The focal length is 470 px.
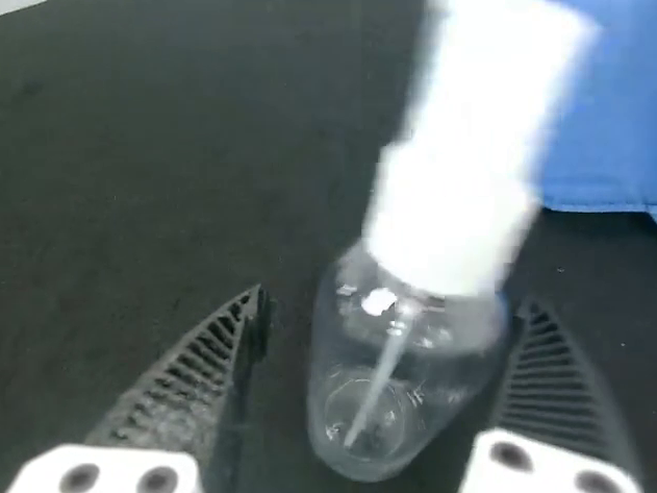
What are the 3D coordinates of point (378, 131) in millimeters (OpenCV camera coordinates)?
(27, -63, 259)

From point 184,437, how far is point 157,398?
0.039ft

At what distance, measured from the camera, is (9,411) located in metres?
0.17

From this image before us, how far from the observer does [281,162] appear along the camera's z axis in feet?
0.81

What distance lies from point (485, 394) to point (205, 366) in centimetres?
11.3

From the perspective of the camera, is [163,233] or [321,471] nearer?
[321,471]

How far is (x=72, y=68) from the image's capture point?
29.2 cm

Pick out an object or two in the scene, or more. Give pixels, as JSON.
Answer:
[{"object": "bottle", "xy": [411, 412]}]

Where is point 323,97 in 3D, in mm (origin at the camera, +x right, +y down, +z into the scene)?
(-3, -89, 283)

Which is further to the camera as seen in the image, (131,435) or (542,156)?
(542,156)

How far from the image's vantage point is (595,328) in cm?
18.5

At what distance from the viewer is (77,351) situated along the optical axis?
0.589ft

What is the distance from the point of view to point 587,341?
182 millimetres

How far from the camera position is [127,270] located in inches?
7.96

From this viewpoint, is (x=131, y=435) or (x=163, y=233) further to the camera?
(x=163, y=233)

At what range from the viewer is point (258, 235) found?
0.21m

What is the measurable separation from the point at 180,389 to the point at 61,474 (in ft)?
0.08

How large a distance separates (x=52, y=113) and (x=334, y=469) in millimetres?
243
